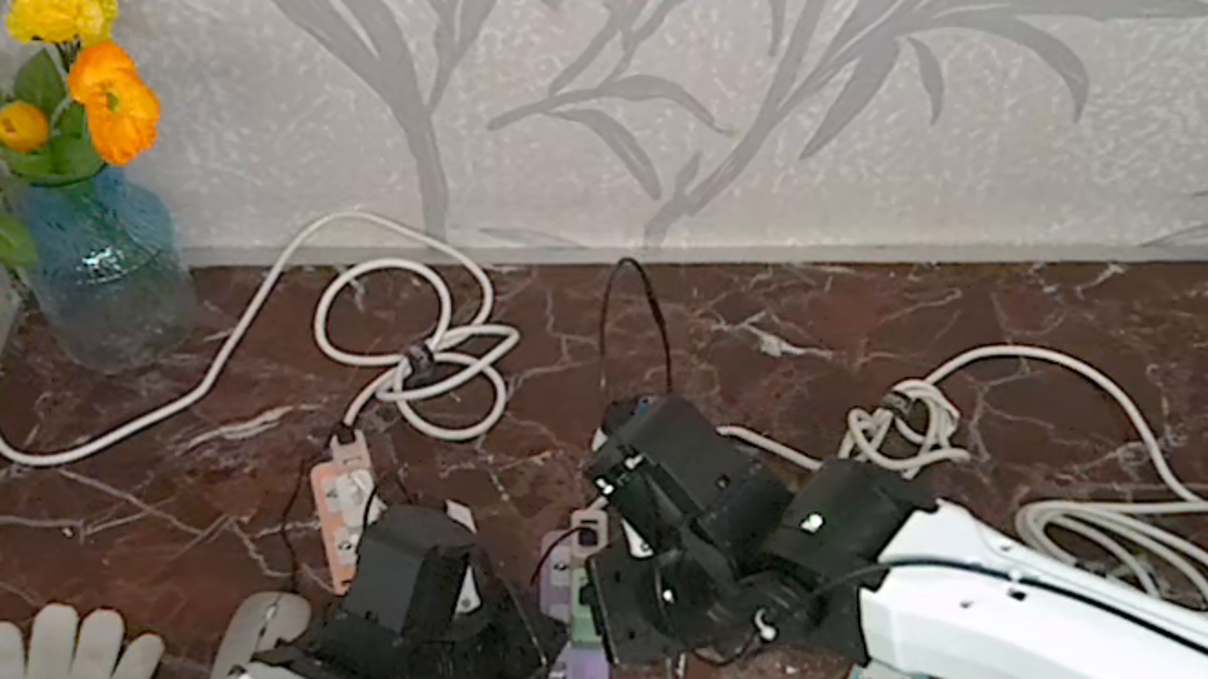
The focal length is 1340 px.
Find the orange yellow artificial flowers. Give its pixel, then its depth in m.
(68, 101), 0.808 m
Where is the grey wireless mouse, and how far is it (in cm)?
(261, 616), 97.5 cm
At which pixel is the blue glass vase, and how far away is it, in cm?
(115, 292), 108.5 cm
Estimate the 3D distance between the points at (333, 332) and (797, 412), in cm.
39.5
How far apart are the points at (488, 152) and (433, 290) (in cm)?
14.2
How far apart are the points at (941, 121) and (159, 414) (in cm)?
71.6
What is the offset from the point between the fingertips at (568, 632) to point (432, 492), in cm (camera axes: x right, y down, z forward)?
-11.3, -8.4, 14.8
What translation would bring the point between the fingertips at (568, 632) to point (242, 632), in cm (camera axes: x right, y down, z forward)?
-23.7, 0.8, 3.9
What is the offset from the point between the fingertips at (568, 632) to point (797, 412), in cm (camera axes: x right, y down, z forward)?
18.8, -14.7, 19.3
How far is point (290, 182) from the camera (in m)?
1.211
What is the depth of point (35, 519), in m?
1.059
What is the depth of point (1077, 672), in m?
0.514
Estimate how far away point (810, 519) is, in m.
0.597
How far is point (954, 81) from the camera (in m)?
1.138
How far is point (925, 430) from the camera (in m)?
1.099
